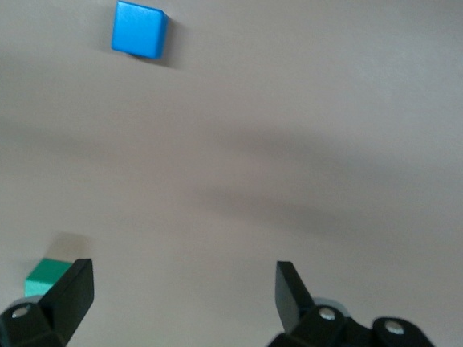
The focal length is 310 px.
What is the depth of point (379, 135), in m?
0.410
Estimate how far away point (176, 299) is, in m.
0.493
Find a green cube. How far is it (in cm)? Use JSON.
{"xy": [50, 270], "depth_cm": 45.3}
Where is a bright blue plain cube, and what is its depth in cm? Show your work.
Location: (139, 25)
Edge pixels: (114, 25), (164, 35)
Apparent size = √((164 − 114)² + (35 − 25)²) = 51 px
Actual size ≈ 5.4 cm
Distance from the camera = focal length × actual size ÷ apparent size = 310 × 5.4 ÷ 51 = 32.8 cm
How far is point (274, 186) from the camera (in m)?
0.433
